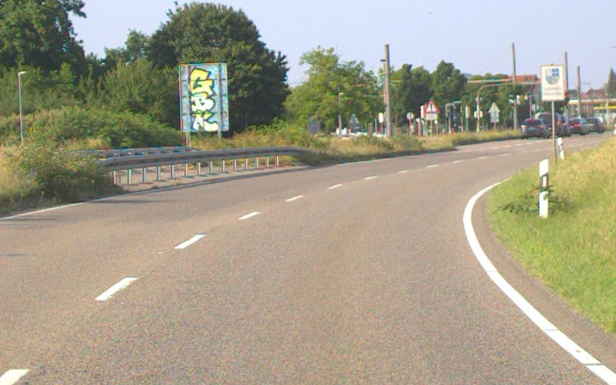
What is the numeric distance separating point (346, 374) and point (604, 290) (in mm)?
6231

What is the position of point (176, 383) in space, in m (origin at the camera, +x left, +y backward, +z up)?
(0.77, -14.45, -1.12)

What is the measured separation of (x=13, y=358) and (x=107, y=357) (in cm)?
59

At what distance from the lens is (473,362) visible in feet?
51.8

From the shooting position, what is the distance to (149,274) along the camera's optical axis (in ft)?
78.3

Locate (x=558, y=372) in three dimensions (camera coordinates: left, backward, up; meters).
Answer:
(-1.55, -15.20, -1.11)

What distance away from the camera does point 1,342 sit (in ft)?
55.3

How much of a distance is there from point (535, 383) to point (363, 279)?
9.27 m

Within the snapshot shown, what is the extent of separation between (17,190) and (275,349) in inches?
1010

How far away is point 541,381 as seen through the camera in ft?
48.4

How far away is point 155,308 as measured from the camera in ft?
65.1

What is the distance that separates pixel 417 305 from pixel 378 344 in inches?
137

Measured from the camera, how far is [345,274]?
24.6m

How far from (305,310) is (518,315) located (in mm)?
1733

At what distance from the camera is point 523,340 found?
57.7 ft

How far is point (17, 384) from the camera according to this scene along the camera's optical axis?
46.5 feet

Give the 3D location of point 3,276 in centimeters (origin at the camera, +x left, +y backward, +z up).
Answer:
(296, -2387, -81)

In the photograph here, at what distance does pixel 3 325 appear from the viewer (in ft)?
59.5
